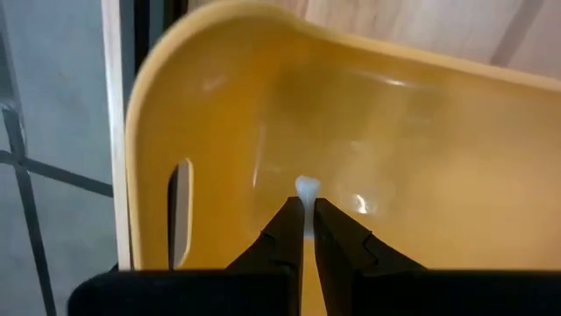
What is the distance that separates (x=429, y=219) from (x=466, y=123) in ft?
0.17

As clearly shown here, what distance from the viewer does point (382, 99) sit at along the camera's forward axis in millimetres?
127

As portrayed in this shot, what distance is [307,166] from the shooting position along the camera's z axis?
0.15 meters

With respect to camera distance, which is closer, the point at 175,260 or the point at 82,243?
the point at 175,260

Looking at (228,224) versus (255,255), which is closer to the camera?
(255,255)

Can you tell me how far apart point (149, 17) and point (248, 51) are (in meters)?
0.06

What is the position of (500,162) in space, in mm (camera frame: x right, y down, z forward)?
(101, 1, 131)

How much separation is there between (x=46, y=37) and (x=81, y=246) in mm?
1026

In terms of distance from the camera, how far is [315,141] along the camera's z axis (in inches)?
5.51

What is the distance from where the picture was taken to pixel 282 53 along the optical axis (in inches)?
4.21

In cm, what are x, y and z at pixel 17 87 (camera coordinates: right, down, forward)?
(-105.9, -29.3, 112.5)

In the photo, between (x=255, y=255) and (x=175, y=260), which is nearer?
(x=255, y=255)

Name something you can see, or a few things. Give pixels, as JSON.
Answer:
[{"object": "tiny white trinket", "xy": [306, 186]}]

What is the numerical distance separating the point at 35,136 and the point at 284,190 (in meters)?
1.51

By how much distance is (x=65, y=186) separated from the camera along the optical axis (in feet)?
4.30

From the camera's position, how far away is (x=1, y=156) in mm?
1298

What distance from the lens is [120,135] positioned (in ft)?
0.50

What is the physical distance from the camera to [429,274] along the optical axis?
1.40 inches
